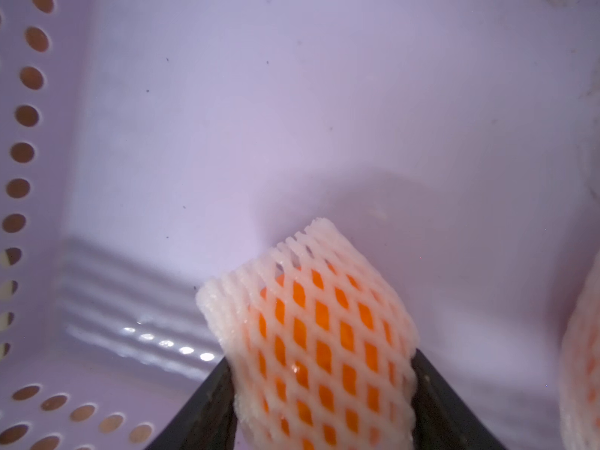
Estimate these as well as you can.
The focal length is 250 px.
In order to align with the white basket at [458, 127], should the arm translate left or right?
right
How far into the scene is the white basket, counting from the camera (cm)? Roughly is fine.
11 cm
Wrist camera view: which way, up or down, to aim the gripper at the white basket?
up
